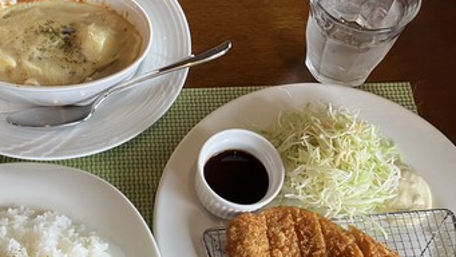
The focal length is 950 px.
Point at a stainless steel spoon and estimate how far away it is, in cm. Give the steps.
Position in the image: (92, 103)
Endpoints: (15, 125), (229, 47)
Size in pixels = sqrt((229 - 15)^2 + (125 - 47)^2) = 228 px
True size ≈ 19.4 cm
Distance from the camera = focal length * true size / size in pixels = 950 * 19.4 / 228 = 80.8 cm
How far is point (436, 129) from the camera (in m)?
0.84
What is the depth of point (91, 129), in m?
0.81
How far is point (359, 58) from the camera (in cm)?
84.7
